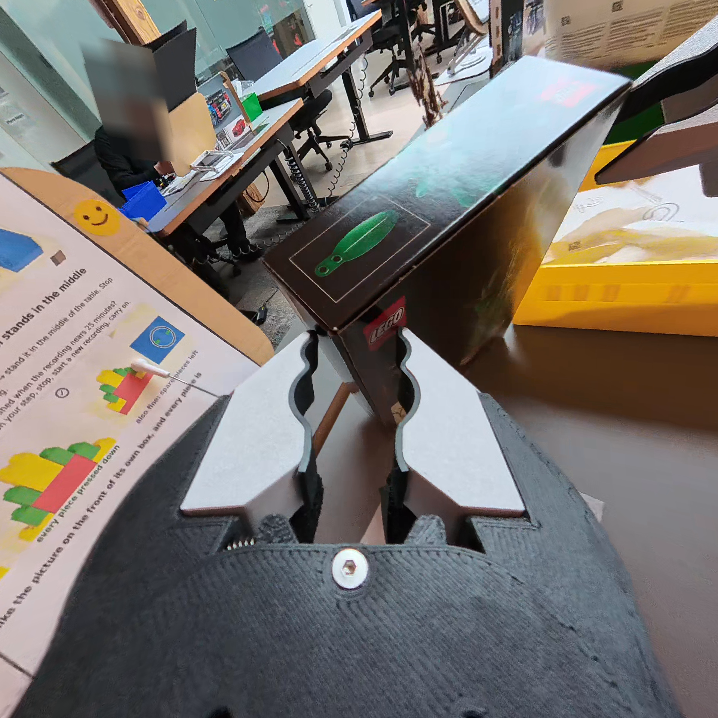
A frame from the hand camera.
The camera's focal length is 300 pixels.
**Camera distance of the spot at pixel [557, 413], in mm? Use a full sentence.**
The z-distance from the camera to the spot at pixel [557, 413] is 306 mm.

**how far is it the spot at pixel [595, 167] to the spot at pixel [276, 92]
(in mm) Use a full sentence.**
The direct distance between the spot at pixel [595, 167] and the spot at pixel [276, 92] works out to 2128 mm.

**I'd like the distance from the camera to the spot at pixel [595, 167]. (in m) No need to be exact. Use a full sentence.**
The spot at pixel [595, 167] appears at a camera distance of 0.37 m.

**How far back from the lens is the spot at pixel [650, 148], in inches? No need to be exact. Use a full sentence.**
Seen from the camera, the spot at pixel [650, 148] lies at a depth of 6 in.

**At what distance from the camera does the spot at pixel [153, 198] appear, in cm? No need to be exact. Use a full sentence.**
Looking through the camera, the spot at pixel [153, 198] is about 141 cm away.

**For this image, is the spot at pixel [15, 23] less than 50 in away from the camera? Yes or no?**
No

